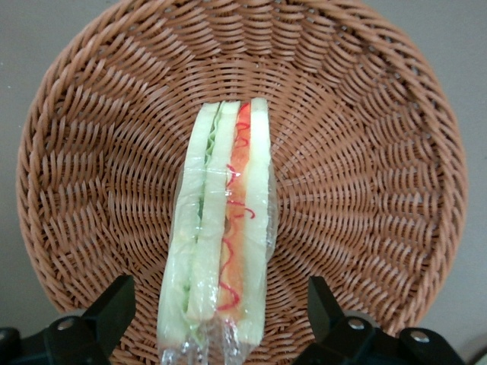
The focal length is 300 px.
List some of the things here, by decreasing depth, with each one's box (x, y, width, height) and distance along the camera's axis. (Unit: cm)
1. brown wicker basket: [18, 0, 448, 363]; 22.5 cm
2. wrapped sandwich: [158, 98, 119, 266]; 13.1 cm

